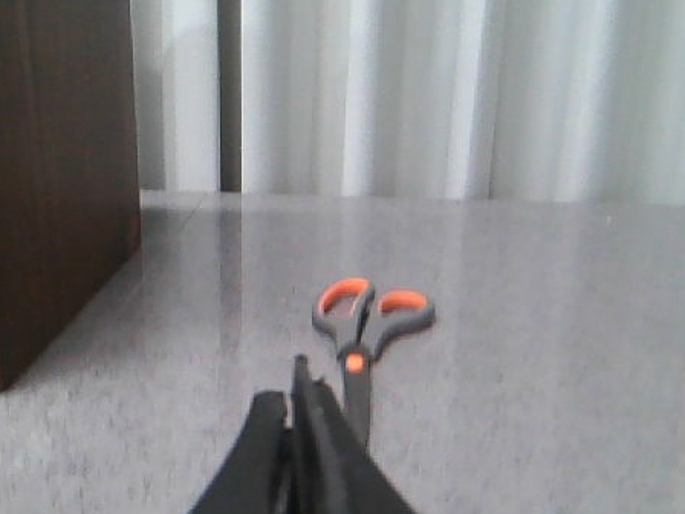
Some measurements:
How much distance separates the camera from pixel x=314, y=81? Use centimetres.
78
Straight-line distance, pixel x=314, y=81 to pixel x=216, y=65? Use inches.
4
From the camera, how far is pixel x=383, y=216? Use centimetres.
74
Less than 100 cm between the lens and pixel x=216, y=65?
yes
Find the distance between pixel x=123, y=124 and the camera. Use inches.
22
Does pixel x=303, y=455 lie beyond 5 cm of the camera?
yes
